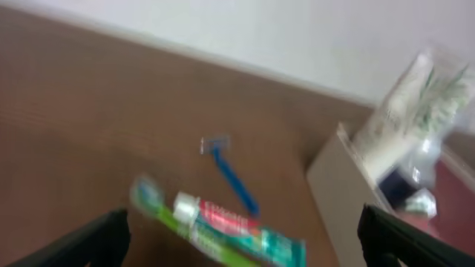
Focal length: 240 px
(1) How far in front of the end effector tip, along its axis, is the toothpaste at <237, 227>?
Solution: Approx. 10.8 cm.
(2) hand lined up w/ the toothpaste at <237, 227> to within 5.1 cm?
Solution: Nope.
